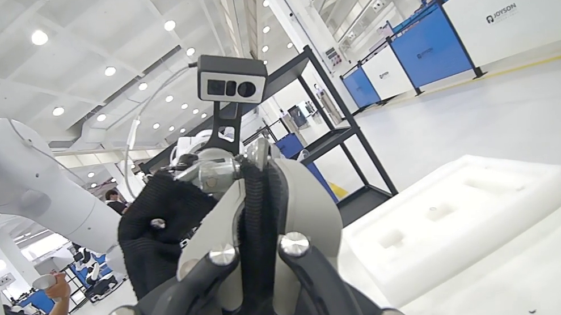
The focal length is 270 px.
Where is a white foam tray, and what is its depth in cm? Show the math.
Position in the image: (475, 203)
Opposite edges: (367, 272), (537, 163)
Span in pixels = √((537 − 367)² + (272 − 163)²) = 202 px
Real span ≈ 30.2 cm
Distance from the camera = focal length × real span ÷ span in pixels = 270 × 30.2 ÷ 202 = 40.4 cm
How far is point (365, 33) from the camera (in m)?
5.090
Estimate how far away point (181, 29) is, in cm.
420.4
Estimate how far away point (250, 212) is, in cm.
11.1
